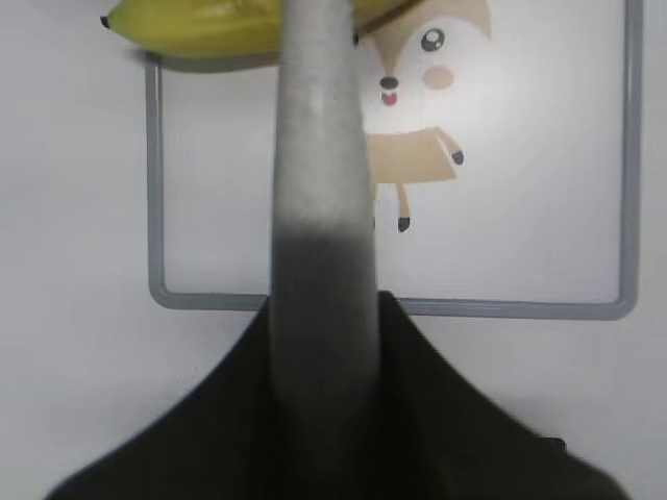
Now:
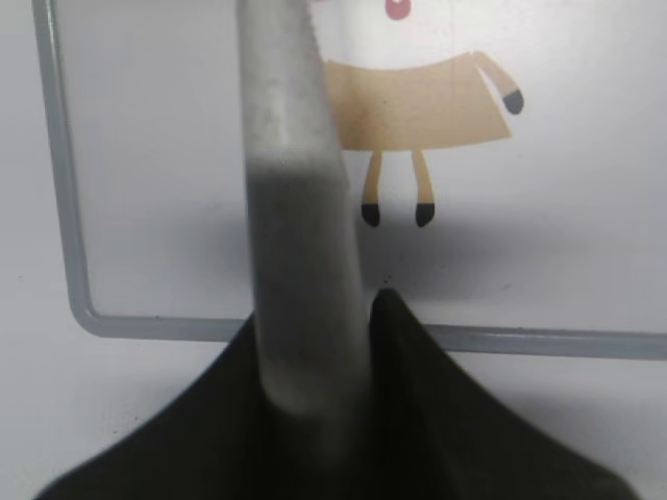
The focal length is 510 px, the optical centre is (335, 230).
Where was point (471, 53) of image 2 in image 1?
[432, 127]
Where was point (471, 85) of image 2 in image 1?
[432, 146]
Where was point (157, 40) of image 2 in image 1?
[235, 107]
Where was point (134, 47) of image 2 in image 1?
[218, 111]
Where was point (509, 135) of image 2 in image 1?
[455, 177]
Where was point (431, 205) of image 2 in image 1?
[408, 219]
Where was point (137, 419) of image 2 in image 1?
[187, 375]
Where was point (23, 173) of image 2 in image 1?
[122, 191]
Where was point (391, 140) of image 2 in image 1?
[383, 176]
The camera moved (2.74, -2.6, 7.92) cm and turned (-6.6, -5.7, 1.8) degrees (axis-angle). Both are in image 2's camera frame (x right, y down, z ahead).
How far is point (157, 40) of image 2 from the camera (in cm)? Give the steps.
Match in image 1: (235, 107)
Lens distortion: small
Without the rotation = (235, 107) rotated by (6.6, 5.7, -1.8) degrees = (280, 48)
Shift in x = 280 - 157 = 123 px
Pixels from centre = 280 - 335 = -55 px
Depth = (focal length × move right - pixels from centre × move ahead) / shift = (510 × 2.74 - (-55) × 7.92) / 123 = (1397.4 - (-435.6)) / 123 = 1833 / 123 = 14.9 cm
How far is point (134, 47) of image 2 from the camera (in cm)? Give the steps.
Match in image 1: (218, 111)
Lens distortion: small
Without the rotation = (218, 111) rotated by (6.6, 5.7, -1.8) degrees = (263, 53)
Shift in x = 263 - 134 = 129 px
Pixels from centre = 263 - 335 = -72 px
Depth = (focal length × move right - pixels from centre × move ahead) / shift = (510 × 2.74 - (-72) × 7.92) / 129 = (1397.4 - (-570.24)) / 129 = 1967.64 / 129 = 15.3 cm
